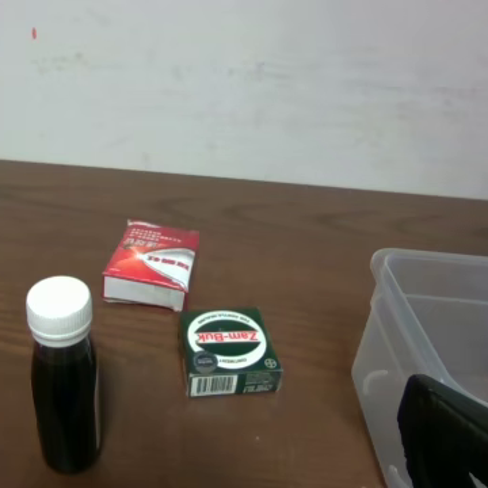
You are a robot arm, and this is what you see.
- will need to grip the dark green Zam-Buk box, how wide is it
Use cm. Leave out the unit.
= 6.1
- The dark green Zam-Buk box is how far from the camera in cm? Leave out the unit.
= 29.5
